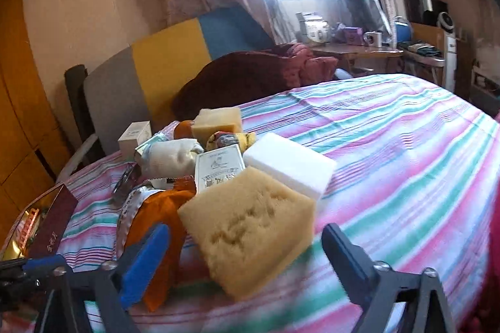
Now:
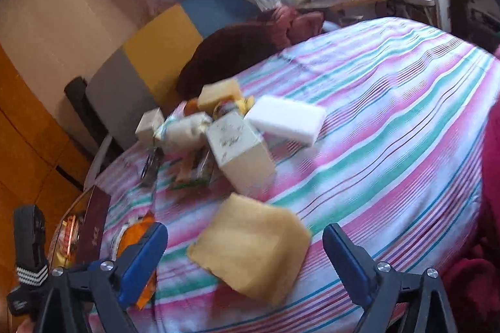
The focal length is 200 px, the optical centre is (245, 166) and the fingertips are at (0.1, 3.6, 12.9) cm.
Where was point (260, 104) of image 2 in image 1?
[262, 143]
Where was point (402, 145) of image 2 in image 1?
[415, 214]
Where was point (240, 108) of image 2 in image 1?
[239, 143]
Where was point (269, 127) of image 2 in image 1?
[269, 172]
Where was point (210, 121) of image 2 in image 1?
[201, 151]
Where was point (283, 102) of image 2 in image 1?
[289, 145]
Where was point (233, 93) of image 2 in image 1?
[233, 124]
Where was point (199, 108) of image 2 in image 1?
[193, 132]
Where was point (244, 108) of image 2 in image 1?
[245, 143]
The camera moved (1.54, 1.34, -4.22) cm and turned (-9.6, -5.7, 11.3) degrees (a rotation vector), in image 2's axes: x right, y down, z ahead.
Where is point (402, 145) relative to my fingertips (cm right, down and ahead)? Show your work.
In image 1: (415, 214)
Lens distortion: too large to triangulate
Depth by eye ~ 16.5 cm
Right of the camera ~ 17.0 cm
Down from the camera ~ -2.3 cm
From the fingertips = (right, down, depth) - fingertips = (17.0, -2.3, 16.5) - (0.1, 3.6, 12.9) = (16.9, -5.9, 3.6) cm
If I closed now, would that point be between the fingertips? no
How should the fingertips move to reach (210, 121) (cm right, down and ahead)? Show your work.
In image 1: (201, 151)
Lens distortion: small
Without the rotation = (201, 151) rotated by (9.6, 5.7, -11.3) degrees = (215, 124)
Shift in x = 215 - 210 = 5 px, too small to triangulate
Depth by eye ~ 28.4 cm
Right of the camera ~ -5.1 cm
Down from the camera ~ -6.5 cm
From the fingertips = (right, down, depth) - fingertips = (-5.1, -6.5, 28.4) - (0.1, 3.6, 12.9) = (-5.2, -10.1, 15.5) cm
If I closed now, would that point be between the fingertips? no
